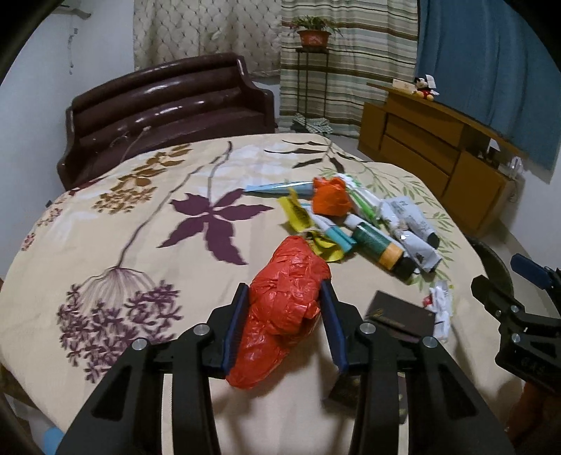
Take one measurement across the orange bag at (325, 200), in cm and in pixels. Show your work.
Real span ≈ 4.3 cm
Edge pixels: (311, 201), (351, 199)
Span in the image = √((351 − 311)² + (201 − 199)²) = 40 px
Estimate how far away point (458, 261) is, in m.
0.185
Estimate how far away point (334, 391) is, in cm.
9.7
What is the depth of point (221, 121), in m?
1.494
